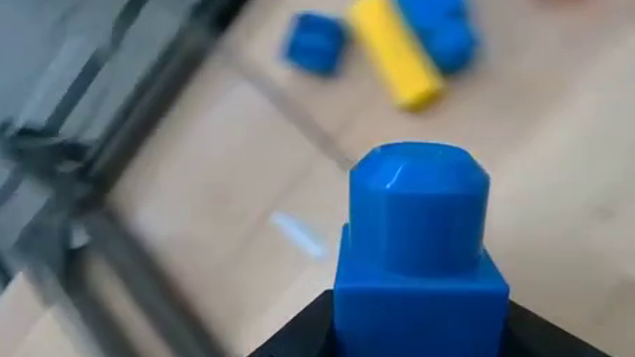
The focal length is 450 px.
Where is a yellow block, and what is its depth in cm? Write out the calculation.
Position in the image: (403, 63)
Edge pixels: (374, 62), (415, 38)
Size in pixels = √((415 − 374)² + (62 − 38)²) = 48 px
True size ≈ 2.7 cm
Distance from the camera = focal length × true size ÷ size in pixels = 450 × 2.7 ÷ 48 = 25.3 cm
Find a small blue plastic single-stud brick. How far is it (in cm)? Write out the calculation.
Position in the image: (418, 287)
Edge pixels: (334, 295), (507, 295)
Size in pixels = 507 − 334 = 173 px
True size ≈ 3.0 cm
Distance from the camera = focal length × true size ÷ size in pixels = 450 × 3.0 ÷ 173 = 7.8 cm
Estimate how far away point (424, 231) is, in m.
0.078
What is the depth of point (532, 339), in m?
0.077
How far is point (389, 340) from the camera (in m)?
0.083
